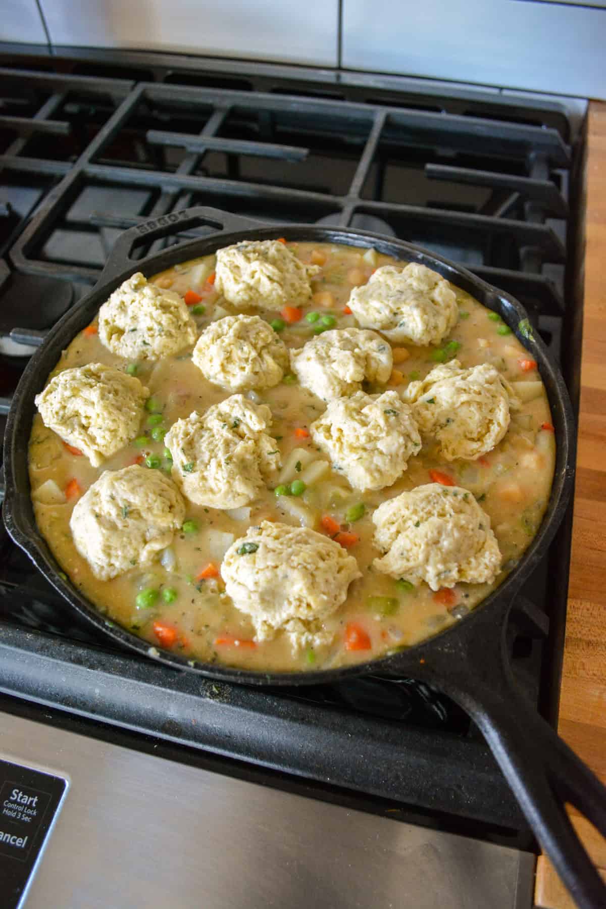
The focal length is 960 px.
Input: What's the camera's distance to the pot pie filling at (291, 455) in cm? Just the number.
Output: 52.7
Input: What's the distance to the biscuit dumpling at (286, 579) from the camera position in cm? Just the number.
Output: 45.9
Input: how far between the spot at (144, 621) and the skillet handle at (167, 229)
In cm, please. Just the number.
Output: 26.8
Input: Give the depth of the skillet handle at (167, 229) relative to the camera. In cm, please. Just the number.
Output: 61.6
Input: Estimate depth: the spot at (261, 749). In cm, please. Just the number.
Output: 46.1
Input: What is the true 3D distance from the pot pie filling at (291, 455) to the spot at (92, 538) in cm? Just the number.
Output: 11.6
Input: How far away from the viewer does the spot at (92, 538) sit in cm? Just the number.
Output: 48.3
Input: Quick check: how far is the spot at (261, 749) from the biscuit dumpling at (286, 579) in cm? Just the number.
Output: 8.2
